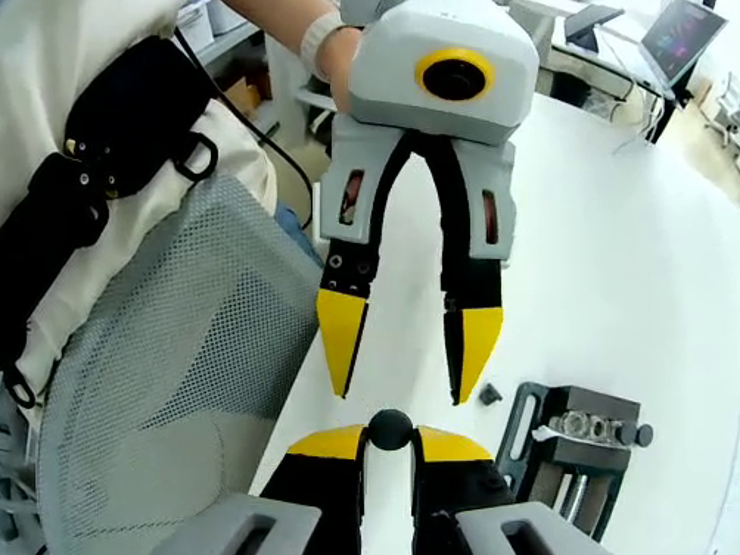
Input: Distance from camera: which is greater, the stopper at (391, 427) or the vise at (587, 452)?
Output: vise
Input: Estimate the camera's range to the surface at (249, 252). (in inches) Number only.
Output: 9.2
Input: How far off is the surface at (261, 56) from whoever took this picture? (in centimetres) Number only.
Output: 130.2
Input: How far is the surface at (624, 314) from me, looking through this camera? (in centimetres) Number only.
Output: 24.9
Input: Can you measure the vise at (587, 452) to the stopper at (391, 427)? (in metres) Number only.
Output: 0.173
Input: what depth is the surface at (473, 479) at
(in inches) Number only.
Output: 2.7
